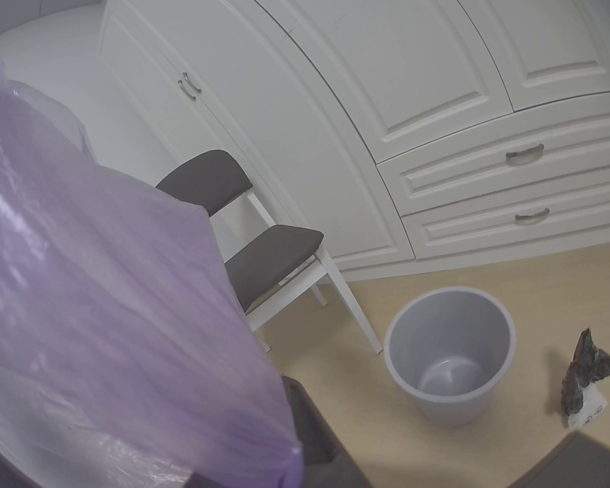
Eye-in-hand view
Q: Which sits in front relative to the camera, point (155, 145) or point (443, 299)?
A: point (443, 299)
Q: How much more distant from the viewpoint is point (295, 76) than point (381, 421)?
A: roughly 11.0 cm
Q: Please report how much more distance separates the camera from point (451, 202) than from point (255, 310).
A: roughly 14.9 cm
